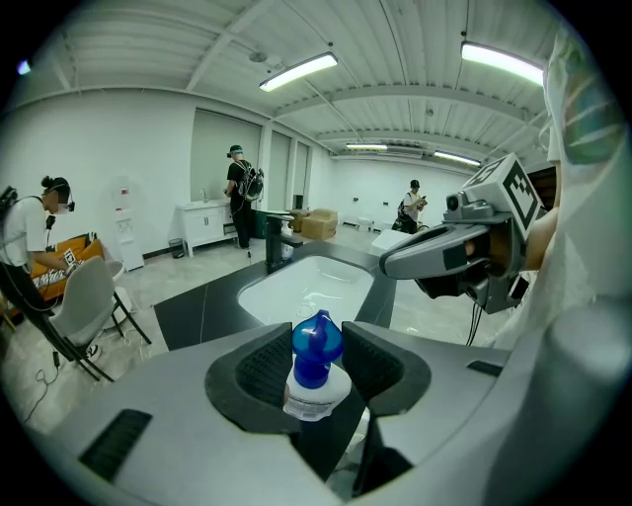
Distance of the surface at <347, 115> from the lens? 8.9 feet
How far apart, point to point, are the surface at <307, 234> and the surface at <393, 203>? 10.2 feet
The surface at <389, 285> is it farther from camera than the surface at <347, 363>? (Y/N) Y
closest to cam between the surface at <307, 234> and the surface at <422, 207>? the surface at <422, 207>
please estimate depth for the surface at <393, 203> 14.7 feet
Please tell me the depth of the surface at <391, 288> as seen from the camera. 1.6 feet
